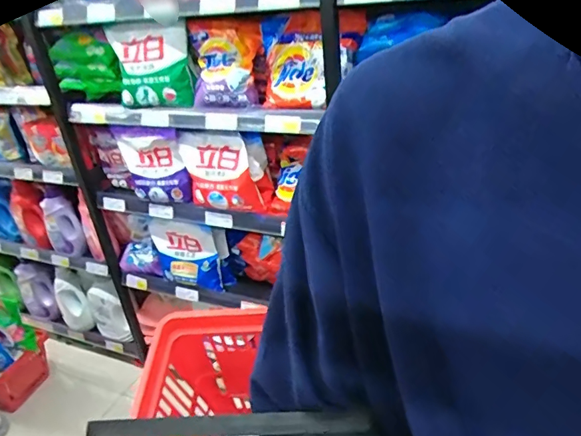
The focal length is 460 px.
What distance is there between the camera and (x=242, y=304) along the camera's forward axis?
4.879 ft

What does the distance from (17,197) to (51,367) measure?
0.693m

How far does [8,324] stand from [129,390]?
50.9 centimetres

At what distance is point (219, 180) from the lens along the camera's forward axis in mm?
1290

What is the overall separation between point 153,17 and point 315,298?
108.3 cm

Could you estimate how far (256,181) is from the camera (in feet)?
4.067

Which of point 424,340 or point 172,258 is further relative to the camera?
point 172,258

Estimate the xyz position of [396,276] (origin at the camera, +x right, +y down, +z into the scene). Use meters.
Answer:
(0.058, 0.032, 0.252)

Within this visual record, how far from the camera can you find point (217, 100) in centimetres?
116.9

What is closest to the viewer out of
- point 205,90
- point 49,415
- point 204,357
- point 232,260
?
point 204,357

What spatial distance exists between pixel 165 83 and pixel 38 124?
650mm

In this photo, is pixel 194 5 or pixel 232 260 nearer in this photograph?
pixel 194 5

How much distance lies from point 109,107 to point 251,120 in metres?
0.508

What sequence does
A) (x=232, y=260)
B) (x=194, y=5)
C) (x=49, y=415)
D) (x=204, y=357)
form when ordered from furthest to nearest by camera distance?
(x=49, y=415) → (x=232, y=260) → (x=194, y=5) → (x=204, y=357)

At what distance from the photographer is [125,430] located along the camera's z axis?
39.3 cm

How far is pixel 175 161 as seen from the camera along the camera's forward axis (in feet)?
4.370

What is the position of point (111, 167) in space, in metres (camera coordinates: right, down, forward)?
(-0.590, -0.165, 1.515)

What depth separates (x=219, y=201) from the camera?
1269 mm

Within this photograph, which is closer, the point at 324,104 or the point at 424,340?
the point at 424,340

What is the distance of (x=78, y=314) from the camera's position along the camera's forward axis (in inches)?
76.09

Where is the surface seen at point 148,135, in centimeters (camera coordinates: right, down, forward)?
(-40.6, -23.5, 131.5)

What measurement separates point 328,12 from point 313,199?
73.5 cm

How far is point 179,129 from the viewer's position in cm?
129.8
